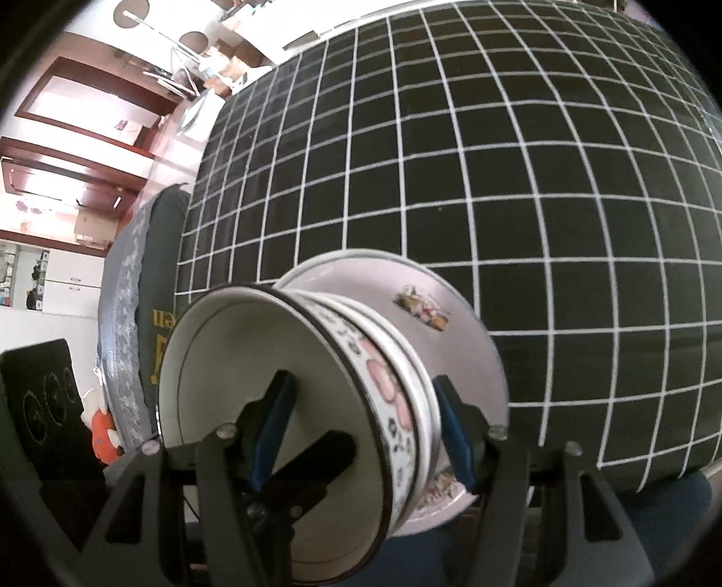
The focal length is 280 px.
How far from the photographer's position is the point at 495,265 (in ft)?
0.531

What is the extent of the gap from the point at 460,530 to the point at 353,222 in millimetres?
260

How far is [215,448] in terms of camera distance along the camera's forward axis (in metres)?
0.066

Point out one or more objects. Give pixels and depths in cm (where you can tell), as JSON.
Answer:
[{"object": "grid tablecloth", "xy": [497, 158], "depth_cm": 16.4}, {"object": "flowered plate", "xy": [429, 307]}]

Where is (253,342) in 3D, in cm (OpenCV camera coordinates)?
(-5.5, 1.8, 13.1)

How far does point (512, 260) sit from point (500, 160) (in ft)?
0.252

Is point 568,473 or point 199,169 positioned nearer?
point 568,473

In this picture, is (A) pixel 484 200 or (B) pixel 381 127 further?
(B) pixel 381 127

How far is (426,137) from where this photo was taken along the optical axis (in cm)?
19.0

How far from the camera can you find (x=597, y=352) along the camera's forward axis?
0.125 metres

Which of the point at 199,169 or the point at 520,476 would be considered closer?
the point at 520,476

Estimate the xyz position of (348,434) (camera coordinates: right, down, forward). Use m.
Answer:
(-0.007, 0.061, 0.121)

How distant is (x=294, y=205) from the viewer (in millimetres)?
245

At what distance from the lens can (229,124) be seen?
34.2cm

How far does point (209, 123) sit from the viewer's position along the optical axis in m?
1.048

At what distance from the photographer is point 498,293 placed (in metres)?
0.160

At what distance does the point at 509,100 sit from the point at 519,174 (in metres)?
0.080

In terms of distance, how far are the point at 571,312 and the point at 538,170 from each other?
4.00 inches
